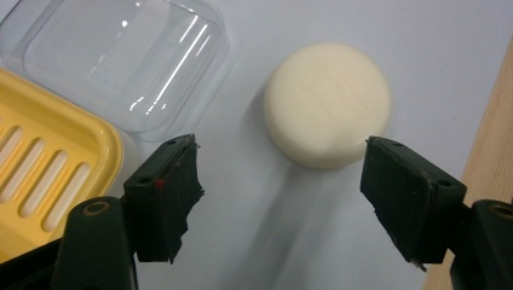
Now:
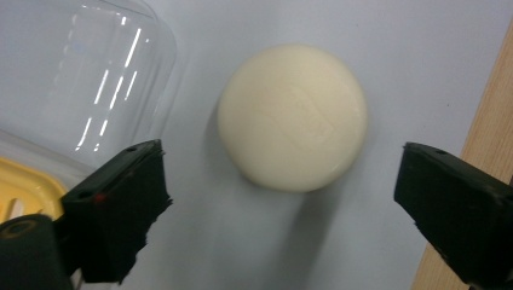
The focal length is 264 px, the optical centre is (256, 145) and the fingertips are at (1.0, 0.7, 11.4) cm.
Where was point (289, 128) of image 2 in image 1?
[329, 101]
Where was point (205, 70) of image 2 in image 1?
[254, 63]
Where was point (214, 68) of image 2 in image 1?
[263, 62]
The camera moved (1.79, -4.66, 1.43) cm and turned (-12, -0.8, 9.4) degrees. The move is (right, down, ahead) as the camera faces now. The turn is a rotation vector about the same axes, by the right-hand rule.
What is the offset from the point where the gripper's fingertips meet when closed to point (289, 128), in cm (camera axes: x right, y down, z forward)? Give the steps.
Match in image 1: (329, 101)
Lens distortion: small
Without the rotation = (329, 101) rotated by (12, 0.8, -9.4) degrees = (324, 28)
Parallax in y = 28 − 128 = -100 px
Pixels from centre = 28 − 145 = -117 px
Depth = (focal length × move down − pixels from centre × move ahead) / parallax = (264 × (-4.66) − (-117) × 1.43) / (-100) = (-1230.24 − (-167.31)) / (-100) = -1062.93 / (-100) = 10.6 cm
Right of the camera = (x − centre x) × depth / focal length = (289 − 256) × 10.6 / 264 = 1.3 cm
Down from the camera = (y − centre y) × depth / focal length = (128 − 145) × 10.6 / 264 = -0.7 cm
Offset = (right, down, depth) − fingertips = (1.3, -0.7, 10.6) − (1.0, 0.7, 11.4) = (0.3, -1.4, -0.8) cm
Would closing now pinch that exact spot? maybe
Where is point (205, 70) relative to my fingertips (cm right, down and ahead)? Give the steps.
Match in image 1: (254, 63)
Lens distortion: small
Without the rotation = (254, 63) rotated by (12, 0.8, -9.4) degrees = (238, -1)
Parallax in y = -1 − 70 = -71 px
Pixels from centre = -1 − 145 = -146 px
Depth = (focal length × move down − pixels from centre × move ahead) / parallax = (264 × (-4.66) − (-146) × 1.43) / (-71) = (-1230.24 − (-208.78)) / (-71) = -1021.46 / (-71) = 14.4 cm
Right of the camera = (x − centre x) × depth / focal length = (205 − 256) × 14.4 / 264 = -2.8 cm
Down from the camera = (y − centre y) × depth / focal length = (70 − 145) × 14.4 / 264 = -4.1 cm
Offset = (right, down, depth) − fingertips = (-2.8, -4.1, 14.4) − (1.0, 0.7, 11.4) = (-3.8, -4.8, 3.0) cm
Would closing now pinch that exact spot? no
